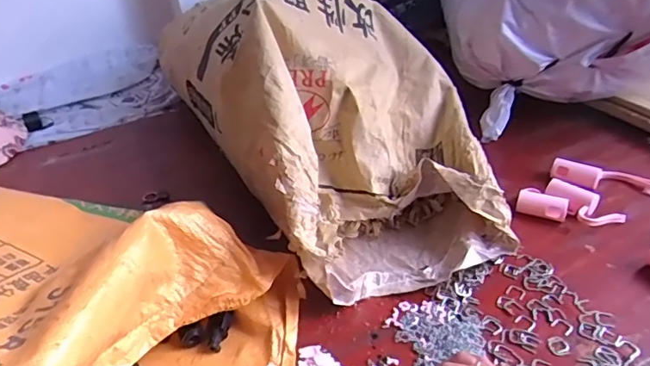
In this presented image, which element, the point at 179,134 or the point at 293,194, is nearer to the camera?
the point at 293,194

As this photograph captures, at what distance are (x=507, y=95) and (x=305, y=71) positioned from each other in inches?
14.84

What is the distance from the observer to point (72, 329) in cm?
41.2

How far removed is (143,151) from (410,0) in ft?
2.339

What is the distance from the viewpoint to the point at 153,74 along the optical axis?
1.163 meters

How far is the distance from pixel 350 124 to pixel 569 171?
1.104 ft

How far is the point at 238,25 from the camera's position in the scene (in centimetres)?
72.7

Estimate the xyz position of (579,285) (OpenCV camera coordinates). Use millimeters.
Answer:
(302, 122, 614)

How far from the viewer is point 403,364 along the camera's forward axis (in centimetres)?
54.4

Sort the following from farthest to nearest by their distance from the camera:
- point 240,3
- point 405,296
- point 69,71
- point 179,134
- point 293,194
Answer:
point 69,71
point 179,134
point 240,3
point 405,296
point 293,194

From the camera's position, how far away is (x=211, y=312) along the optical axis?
55.5 cm

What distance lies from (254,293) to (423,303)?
0.201m

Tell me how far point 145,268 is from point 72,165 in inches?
20.07

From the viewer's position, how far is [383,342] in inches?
22.44

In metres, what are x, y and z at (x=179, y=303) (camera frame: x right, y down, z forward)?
(-0.164, 0.135, 0.557)

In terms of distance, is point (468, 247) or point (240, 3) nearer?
point (468, 247)

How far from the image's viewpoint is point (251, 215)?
0.714 meters

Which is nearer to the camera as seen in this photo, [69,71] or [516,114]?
[516,114]

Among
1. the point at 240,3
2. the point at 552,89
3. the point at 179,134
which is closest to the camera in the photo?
the point at 240,3

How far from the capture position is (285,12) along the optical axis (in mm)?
679

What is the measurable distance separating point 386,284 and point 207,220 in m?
0.234

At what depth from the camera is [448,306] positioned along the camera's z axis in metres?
0.600

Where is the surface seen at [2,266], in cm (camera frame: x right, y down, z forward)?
(-36.1, 9.4, 54.3)
